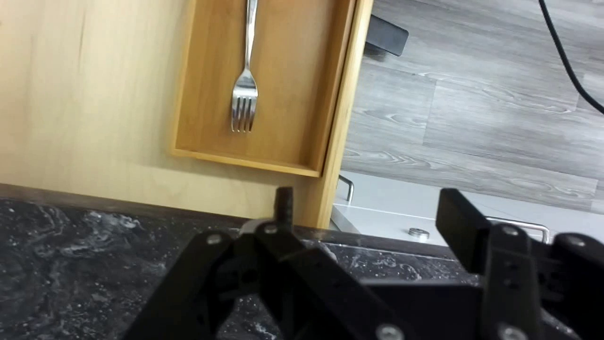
is the camera less than 30 in away from the spot at pixel (105, 55)
(yes/no) yes
is the camera less than 8 in away from the open drawer at (94, 94)
(yes/no) no
is the camera less than 9 in away from the silver fork at (245, 87)
(yes/no) no
is the camera less than 20 in away from the small wooden box at (250, 163)
(yes/no) yes
is the camera less than 5.5 in away from the spot at pixel (242, 323)
(yes/no) no
is the camera less than 25 in away from the spot at pixel (286, 55)
(yes/no) yes
